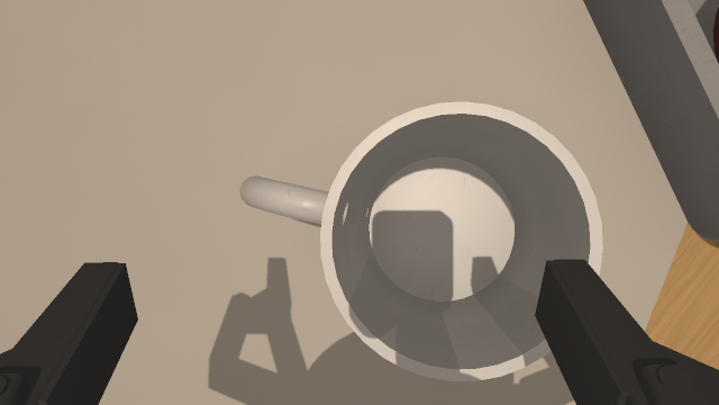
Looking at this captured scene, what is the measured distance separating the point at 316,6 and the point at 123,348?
0.652ft

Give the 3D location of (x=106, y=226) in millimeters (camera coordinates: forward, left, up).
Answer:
(268, 121, -12)

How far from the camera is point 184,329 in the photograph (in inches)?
10.35

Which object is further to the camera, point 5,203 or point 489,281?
point 5,203

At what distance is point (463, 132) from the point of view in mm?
170

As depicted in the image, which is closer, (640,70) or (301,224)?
(640,70)

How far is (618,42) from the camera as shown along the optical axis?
9.11 inches

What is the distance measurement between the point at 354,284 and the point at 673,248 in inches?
6.14

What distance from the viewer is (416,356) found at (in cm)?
14.5

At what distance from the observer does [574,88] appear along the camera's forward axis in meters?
0.25

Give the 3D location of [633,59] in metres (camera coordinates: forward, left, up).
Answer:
(0.226, -0.110, 0.058)

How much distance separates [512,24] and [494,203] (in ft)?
0.26

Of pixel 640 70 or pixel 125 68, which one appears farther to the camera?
pixel 125 68

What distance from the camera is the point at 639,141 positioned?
0.24 metres

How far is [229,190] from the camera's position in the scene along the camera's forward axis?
262 mm

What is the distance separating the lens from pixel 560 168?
0.14m

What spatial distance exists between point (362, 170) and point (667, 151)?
0.15 metres
